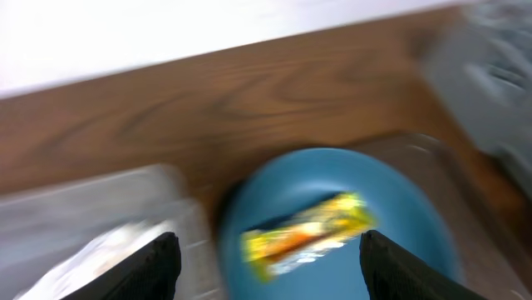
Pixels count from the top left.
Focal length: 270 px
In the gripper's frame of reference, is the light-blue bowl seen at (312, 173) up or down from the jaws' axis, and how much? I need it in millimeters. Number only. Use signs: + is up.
-79
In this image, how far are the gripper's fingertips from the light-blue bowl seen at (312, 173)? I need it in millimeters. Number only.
203
